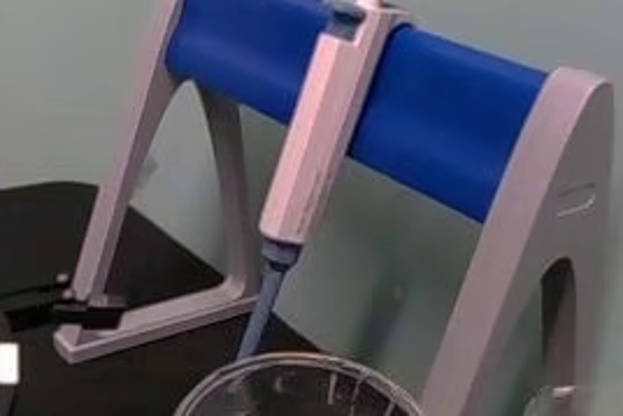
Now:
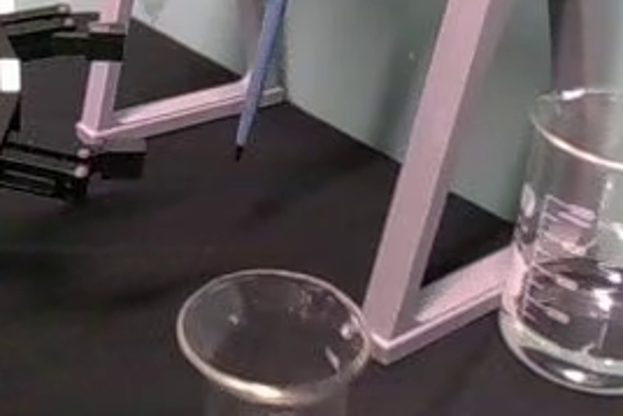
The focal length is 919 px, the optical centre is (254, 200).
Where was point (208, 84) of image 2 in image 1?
[192, 288]
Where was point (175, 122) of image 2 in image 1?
[163, 330]
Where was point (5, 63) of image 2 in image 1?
[3, 349]
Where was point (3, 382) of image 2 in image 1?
out of view
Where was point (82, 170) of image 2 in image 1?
out of view
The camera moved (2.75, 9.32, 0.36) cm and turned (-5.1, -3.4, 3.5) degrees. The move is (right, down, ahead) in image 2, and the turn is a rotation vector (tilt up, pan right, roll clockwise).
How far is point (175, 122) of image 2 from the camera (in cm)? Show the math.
Same point in image 1: (163, 330)
Lens distortion: small
With the camera's turn undone = (163, 330) rotated by (5.1, 3.4, -3.5) degrees = (224, 251)
Disparity in y = 251 - 122 = 129 px
Pixels from centre = 251 - 200 = 51 px
Depth = (focal length * move down - pixels from centre * move ahead) / disparity = (919 * 9.32 - 51 * 0.36) / 129 = (8565.08 - 18.36) / 129 = 8546.72 / 129 = 66.3 cm
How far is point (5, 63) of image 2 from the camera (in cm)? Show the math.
Same point in image 1: (3, 349)
Lens distortion: small
With the camera's turn undone = (3, 349) rotated by (5.1, 3.4, -3.5) degrees = (70, 278)
Disparity in y = 278 - 63 = 215 px
Pixels from centre = 278 - 200 = 78 px
Depth = (focal length * move down - pixels from centre * move ahead) / disparity = (919 * 9.32 - 78 * 0.36) / 215 = (8565.08 - 28.08) / 215 = 8537 / 215 = 39.7 cm
